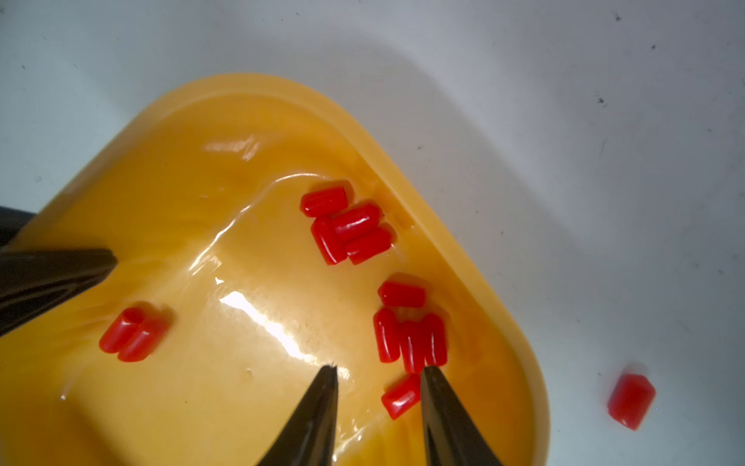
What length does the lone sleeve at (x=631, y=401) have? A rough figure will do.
1 inch
